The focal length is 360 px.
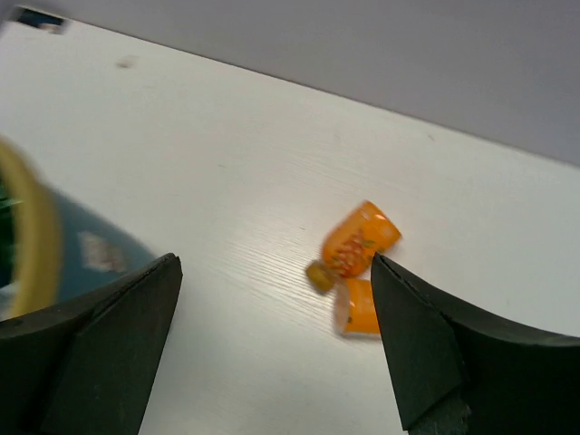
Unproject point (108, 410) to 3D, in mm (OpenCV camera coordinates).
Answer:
(-47, 49, 91)

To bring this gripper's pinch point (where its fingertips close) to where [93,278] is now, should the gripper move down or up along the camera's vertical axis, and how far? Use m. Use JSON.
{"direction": "down", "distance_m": 0.027}

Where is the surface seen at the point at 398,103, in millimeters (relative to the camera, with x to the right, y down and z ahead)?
(154, -169, 502)

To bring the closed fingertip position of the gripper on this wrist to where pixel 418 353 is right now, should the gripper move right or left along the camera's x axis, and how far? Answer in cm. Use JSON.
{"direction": "right", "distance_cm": 4.1}

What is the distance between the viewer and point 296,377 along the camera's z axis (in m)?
0.430

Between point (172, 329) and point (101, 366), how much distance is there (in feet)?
1.314

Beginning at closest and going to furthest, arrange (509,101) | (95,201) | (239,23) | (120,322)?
(120,322), (509,101), (239,23), (95,201)

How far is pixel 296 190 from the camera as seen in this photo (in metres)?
0.500

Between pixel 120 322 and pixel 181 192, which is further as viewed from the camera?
pixel 181 192

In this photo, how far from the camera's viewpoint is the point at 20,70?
608 millimetres

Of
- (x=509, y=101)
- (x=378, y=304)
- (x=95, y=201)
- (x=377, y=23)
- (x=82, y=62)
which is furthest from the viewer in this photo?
(x=82, y=62)

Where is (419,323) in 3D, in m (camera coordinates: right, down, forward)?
(0.034, 0.027, 0.094)

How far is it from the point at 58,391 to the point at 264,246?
0.410 meters

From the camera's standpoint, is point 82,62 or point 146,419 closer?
point 146,419

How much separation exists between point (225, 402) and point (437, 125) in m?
0.469

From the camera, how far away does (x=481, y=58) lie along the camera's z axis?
0.388 m

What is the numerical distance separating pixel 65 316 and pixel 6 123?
2.212 ft

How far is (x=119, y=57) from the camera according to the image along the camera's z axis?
59.6cm

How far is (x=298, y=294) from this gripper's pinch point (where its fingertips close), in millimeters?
319

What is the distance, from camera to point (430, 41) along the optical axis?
0.393m

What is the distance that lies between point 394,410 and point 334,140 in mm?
358

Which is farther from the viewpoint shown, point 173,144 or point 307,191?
point 173,144

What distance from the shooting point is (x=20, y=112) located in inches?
22.92

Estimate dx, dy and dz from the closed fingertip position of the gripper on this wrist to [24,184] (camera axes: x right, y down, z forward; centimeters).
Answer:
(-16.3, -4.1, 7.3)

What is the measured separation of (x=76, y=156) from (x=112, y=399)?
559 millimetres

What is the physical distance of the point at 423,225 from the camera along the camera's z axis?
0.470 m

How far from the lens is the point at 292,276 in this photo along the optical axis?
1.529ft
